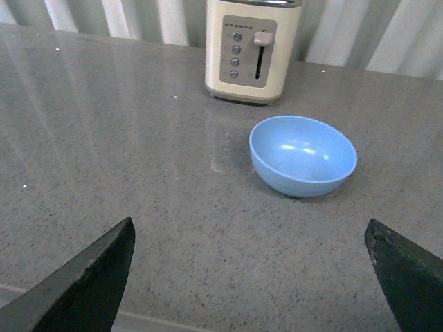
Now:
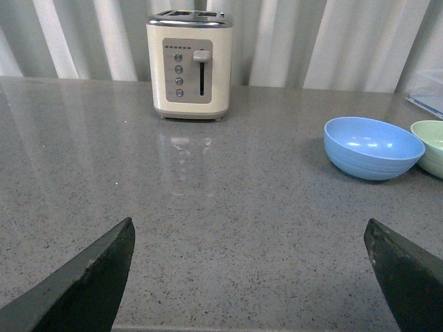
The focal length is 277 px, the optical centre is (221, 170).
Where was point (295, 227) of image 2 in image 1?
[339, 245]
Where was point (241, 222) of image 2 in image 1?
[285, 231]
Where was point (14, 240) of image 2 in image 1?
[75, 220]
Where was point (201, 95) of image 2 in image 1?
[256, 79]
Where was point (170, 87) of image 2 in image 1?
[225, 67]
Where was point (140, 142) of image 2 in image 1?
[190, 123]
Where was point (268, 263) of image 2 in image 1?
[308, 282]
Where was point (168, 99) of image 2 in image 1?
[221, 80]
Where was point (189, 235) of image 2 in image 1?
[233, 238]
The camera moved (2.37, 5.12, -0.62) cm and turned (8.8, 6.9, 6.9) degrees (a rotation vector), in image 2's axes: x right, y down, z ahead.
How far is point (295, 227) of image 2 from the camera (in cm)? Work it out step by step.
Match in image 1: (339, 245)
Lens distortion: small
Without the rotation = (339, 245) rotated by (-8.8, -6.9, -6.9) degrees = (317, 275)
Parallax in y = 275 - 227 = 48 px
Pixels from centre = 275 - 170 = 105 px
Depth = (focal length * move down - pixels from centre * move ahead) / parallax = (277 * 5.12 - 105 * (-0.62)) / 48 = (1418.24 - (-65.1)) / 48 = 1483.34 / 48 = 30.9 cm
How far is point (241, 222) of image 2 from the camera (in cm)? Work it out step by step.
Match in image 1: (285, 231)
Lens distortion: small
Without the rotation = (285, 231) rotated by (-8.8, -6.9, -6.9) degrees = (262, 269)
Parallax in y = 269 - 222 = 47 px
Pixels from centre = 269 - 170 = 99 px
Depth = (focal length * move down - pixels from centre * move ahead) / parallax = (277 * 5.12 - 99 * (-0.62)) / 47 = (1418.24 - (-61.38)) / 47 = 1479.62 / 47 = 31.5 cm
